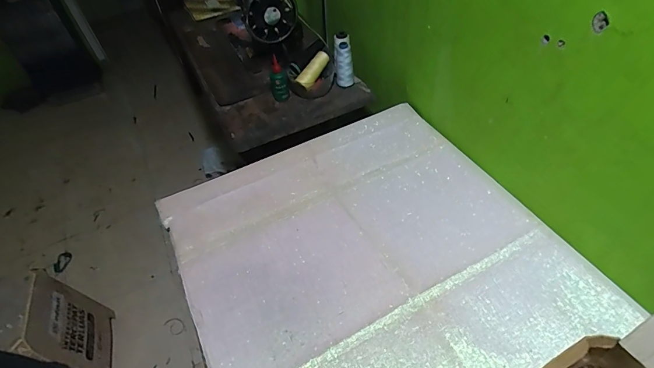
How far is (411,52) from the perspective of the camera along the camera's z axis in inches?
33.29

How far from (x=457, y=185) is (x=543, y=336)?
0.301 meters

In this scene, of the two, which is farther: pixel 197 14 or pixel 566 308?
pixel 197 14

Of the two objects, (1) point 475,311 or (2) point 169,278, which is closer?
(1) point 475,311

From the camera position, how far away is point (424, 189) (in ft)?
2.446

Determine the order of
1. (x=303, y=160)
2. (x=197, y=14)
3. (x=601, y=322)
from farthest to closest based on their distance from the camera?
(x=197, y=14) → (x=303, y=160) → (x=601, y=322)

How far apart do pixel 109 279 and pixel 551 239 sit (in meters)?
1.650

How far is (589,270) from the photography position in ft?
1.974

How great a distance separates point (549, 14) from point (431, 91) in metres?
0.327

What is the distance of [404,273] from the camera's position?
62.6 centimetres

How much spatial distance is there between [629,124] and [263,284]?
573 millimetres

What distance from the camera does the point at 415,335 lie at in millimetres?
555

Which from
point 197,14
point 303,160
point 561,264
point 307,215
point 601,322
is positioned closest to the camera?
point 601,322

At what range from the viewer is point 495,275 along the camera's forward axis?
1.986ft

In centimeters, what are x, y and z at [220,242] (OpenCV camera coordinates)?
(-19.9, 11.0, 70.1)

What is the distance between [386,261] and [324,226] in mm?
135

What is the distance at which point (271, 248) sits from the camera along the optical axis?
0.694 meters

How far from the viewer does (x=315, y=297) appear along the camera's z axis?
0.612m

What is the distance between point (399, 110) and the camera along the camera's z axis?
0.913 meters

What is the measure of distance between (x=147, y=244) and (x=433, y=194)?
1459mm

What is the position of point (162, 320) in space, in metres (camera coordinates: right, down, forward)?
(-0.620, 0.517, 1.418)

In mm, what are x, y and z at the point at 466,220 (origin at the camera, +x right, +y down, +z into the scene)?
(257, 67, 690)

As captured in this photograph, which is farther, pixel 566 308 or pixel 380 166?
pixel 380 166
